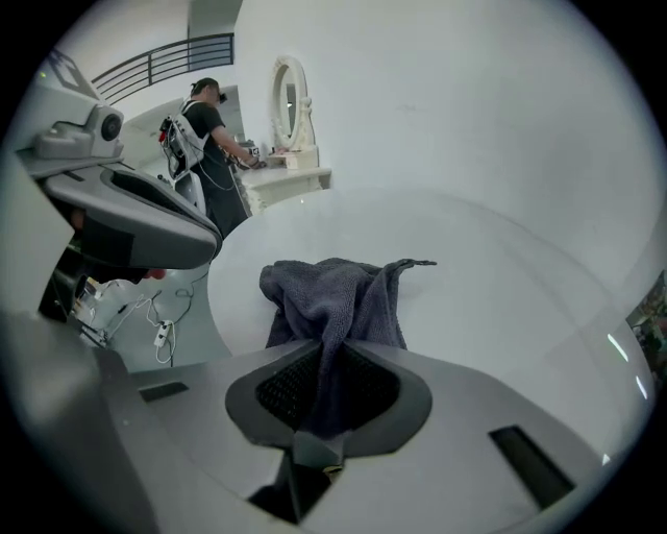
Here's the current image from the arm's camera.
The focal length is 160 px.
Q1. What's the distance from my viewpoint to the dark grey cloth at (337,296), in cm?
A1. 11.1

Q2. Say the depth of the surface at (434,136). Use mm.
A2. 351

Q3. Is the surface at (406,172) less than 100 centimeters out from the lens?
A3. Yes.

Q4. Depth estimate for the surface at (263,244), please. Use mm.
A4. 234

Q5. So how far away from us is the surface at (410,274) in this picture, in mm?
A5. 168

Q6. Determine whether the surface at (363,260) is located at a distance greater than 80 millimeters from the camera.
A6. Yes.

